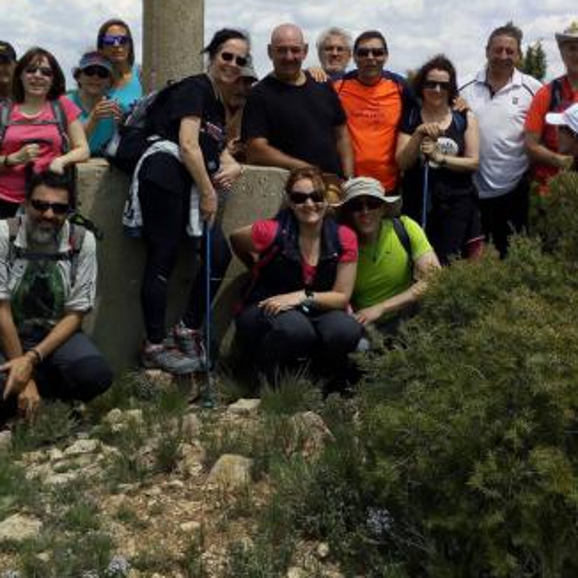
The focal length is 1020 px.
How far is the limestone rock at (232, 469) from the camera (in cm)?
459.4
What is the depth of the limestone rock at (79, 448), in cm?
498.4
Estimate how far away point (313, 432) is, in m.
4.96
